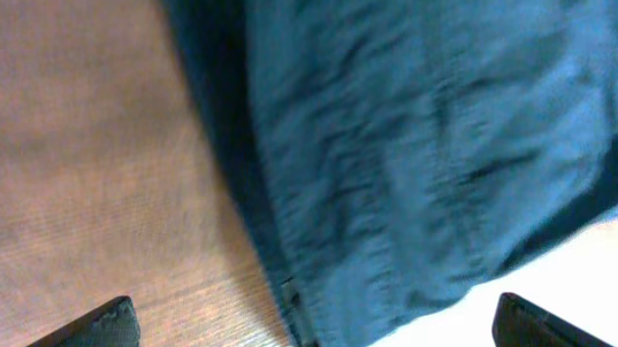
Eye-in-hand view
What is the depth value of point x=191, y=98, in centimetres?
Approx. 14.5 centimetres
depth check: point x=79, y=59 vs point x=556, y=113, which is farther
Point x=556, y=113
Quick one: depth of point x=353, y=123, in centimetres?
Approx. 15.9 centimetres
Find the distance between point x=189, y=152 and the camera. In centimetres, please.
Approx. 14.4 centimetres
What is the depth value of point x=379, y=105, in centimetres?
Approx. 16.7 centimetres
